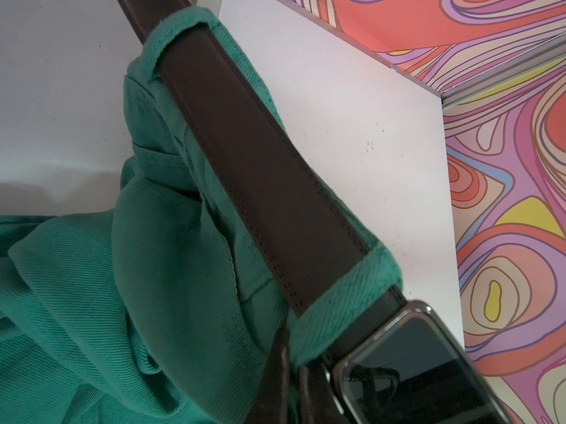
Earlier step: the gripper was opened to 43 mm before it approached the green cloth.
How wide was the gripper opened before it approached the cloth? 43 mm
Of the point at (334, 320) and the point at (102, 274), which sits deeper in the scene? the point at (102, 274)
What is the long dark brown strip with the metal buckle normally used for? Holding up trousers at the waist
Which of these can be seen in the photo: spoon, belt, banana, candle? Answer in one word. Belt
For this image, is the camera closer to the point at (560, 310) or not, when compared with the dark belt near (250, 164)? no
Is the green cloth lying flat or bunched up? The green cloth is bunched up in folds.
